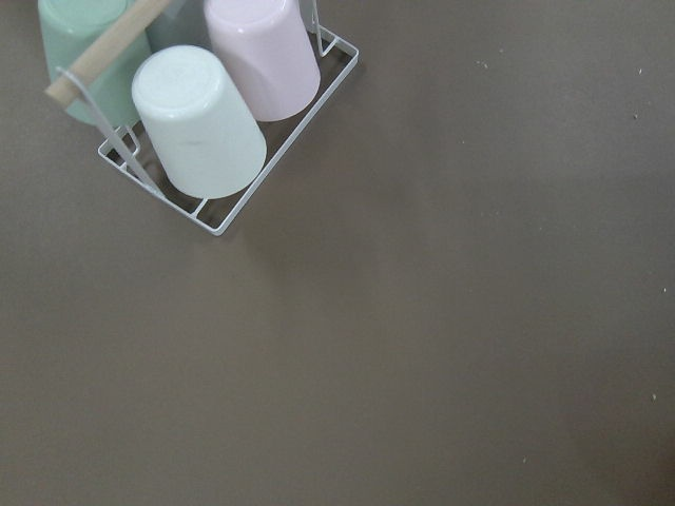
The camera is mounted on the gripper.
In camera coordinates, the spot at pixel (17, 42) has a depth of 46 cm.
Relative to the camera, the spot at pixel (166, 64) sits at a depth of 29 cm.
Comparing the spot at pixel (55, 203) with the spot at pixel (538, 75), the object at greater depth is the spot at pixel (538, 75).
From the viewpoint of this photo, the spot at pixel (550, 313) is 43 cm away.
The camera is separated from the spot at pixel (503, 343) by 42 cm.
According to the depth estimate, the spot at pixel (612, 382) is 42 cm from the camera.
